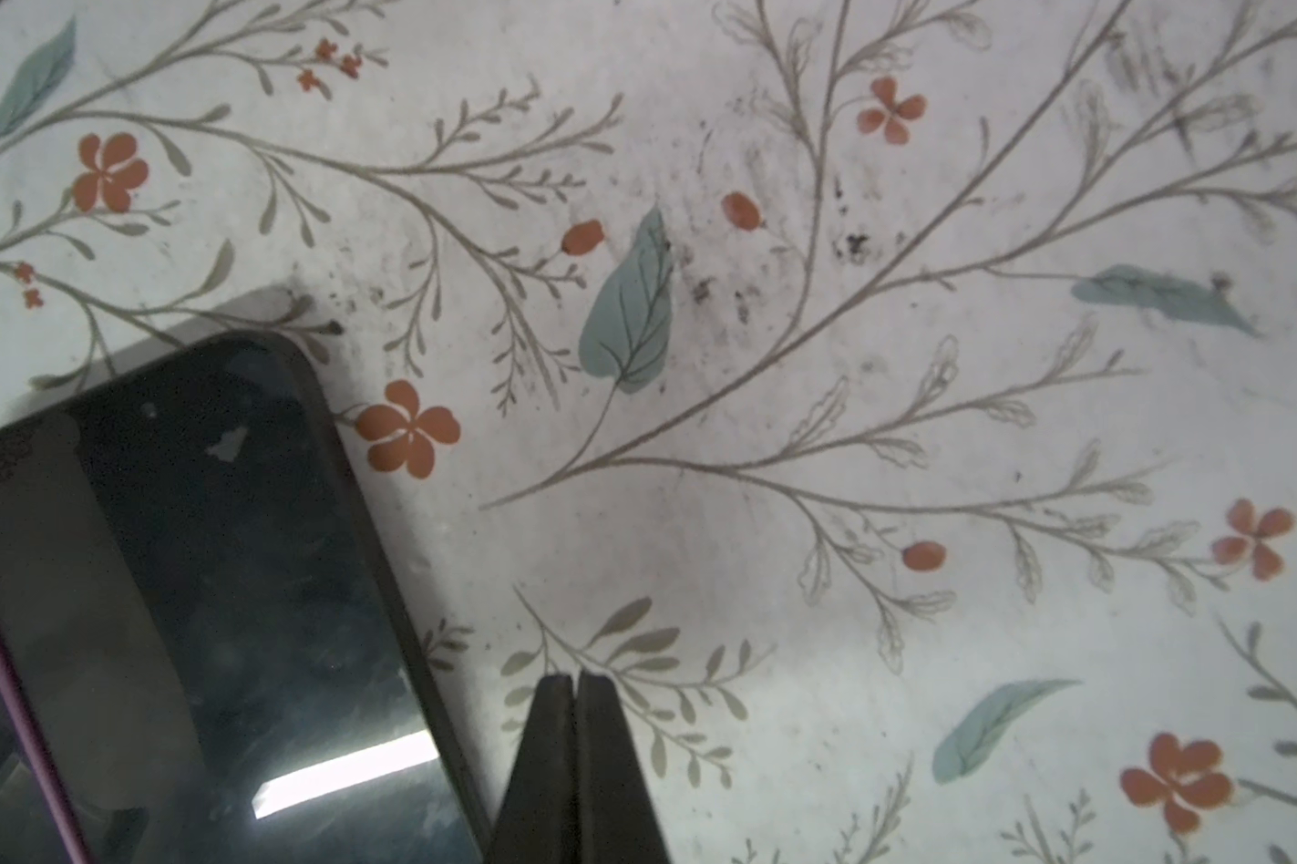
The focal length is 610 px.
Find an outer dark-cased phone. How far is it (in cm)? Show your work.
Location: (173, 547)
Opposite edges: (46, 742), (401, 604)
Apparent size = sqrt((401 - 46)^2 + (742 - 604)^2) = 381 px
Physical size ≈ 7.0 cm
Distance from the camera = focal length * physical size / apparent size = 610 * 7.0 / 381 = 11.2 cm
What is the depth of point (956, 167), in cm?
11.6
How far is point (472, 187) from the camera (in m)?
0.119
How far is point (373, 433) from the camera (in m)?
0.120
